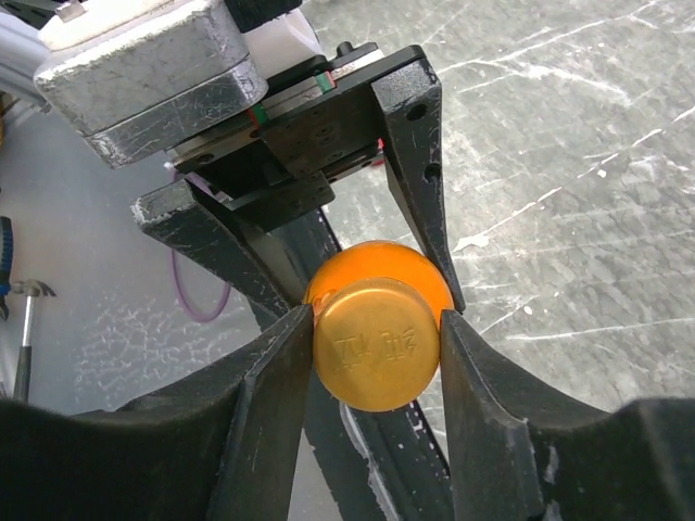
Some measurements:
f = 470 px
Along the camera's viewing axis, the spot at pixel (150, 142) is 11.1 cm out.
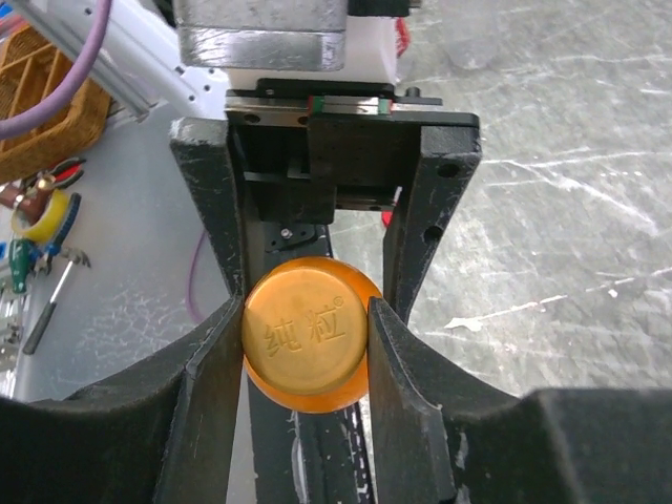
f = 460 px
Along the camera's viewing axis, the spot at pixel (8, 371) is 65.9 cm out.
